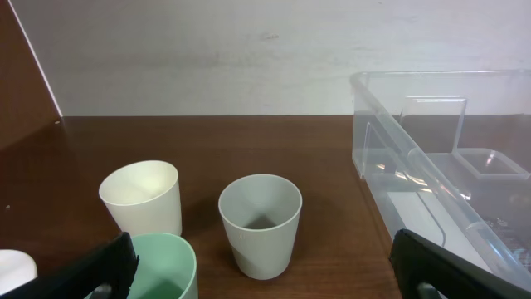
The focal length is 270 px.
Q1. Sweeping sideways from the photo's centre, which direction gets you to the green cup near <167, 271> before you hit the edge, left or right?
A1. Left

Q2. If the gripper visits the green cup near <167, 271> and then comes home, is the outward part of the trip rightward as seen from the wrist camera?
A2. No

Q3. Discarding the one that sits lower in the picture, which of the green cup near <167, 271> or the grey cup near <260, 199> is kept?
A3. The grey cup

